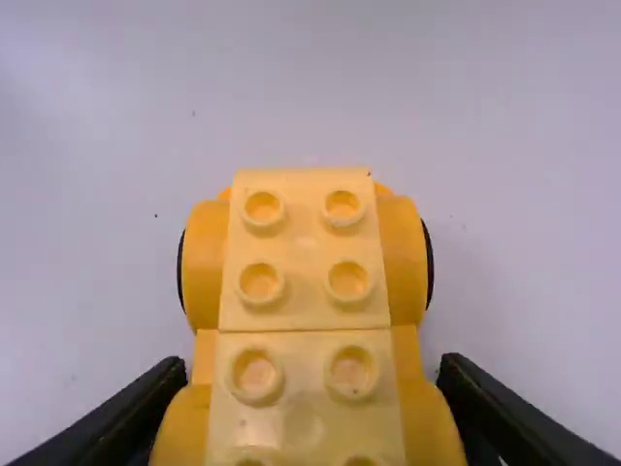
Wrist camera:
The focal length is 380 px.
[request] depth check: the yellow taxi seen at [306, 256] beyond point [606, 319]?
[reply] no
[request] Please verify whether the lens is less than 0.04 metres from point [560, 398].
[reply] no
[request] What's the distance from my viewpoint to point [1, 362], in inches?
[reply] 4.2 inches
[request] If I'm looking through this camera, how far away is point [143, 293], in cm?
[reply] 11.5 centimetres
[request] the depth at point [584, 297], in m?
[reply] 0.112 metres
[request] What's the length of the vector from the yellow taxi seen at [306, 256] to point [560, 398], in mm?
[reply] 81 millimetres
